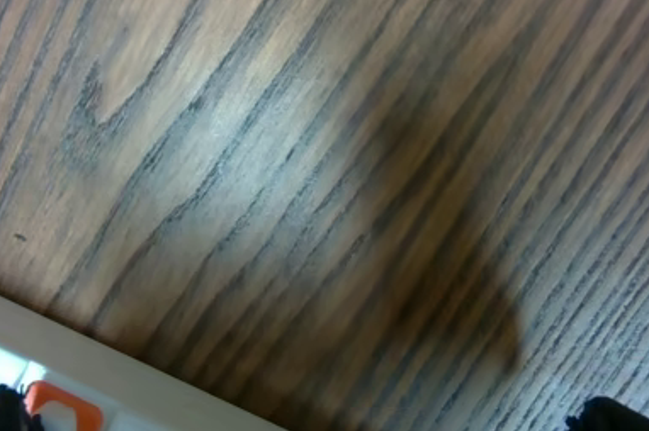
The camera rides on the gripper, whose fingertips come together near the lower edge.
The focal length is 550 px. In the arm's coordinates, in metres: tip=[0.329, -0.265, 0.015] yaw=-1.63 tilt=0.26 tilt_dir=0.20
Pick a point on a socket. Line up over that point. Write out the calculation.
Socket: pixel (165, 430)
Where the gripper would land: (320, 364)
Gap right in the image ≈ -0.028 m
Gap up in the image ≈ -0.007 m
Image right, in the arm's axes = (cos(yaw), sin(yaw)) = (cos(-1.63), sin(-1.63)) = (-0.059, -0.998)
Image up, in the arm's axes = (-sin(yaw), cos(yaw)) = (0.998, -0.059)
Move = gap right × image right + gap up × image up = -0.028 × (-0.059, -0.998) + (-0.007) × (0.998, -0.059) = (-0.005, 0.028) m
Target = tip + move = (0.329, -0.265) + (-0.005, 0.028) = (0.324, -0.237) m
Distance to move = √((-0.005)² + 0.028²) = 0.028 m
Lined up before the move (within 0.02 m)? 0.028 ≥ 0.02, so no
